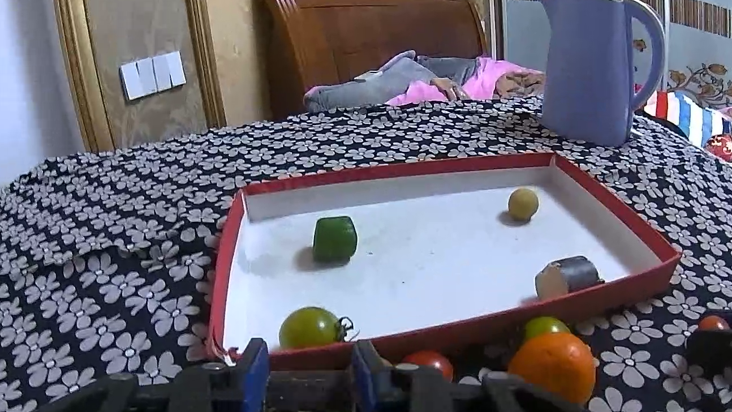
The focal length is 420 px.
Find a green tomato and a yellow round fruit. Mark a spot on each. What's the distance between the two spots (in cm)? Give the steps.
Green tomato: at (309, 328), depth ≈ 21.6 cm
Yellow round fruit: at (522, 205), depth ≈ 31.9 cm
Offset in the image plane ≈ 19.2 cm
Depth offset = 31.9 − 21.6 = 10.3 cm
Total distance = √(offset in the image plane² + depth offset²) = √(19.2² + 10.3²) = 21.8 cm
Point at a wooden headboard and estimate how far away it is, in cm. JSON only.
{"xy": [358, 32], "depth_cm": 140.2}
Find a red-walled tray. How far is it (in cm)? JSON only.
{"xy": [607, 302], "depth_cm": 21.6}
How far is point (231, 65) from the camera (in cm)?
114.2
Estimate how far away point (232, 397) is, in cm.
9.3
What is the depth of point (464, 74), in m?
1.58
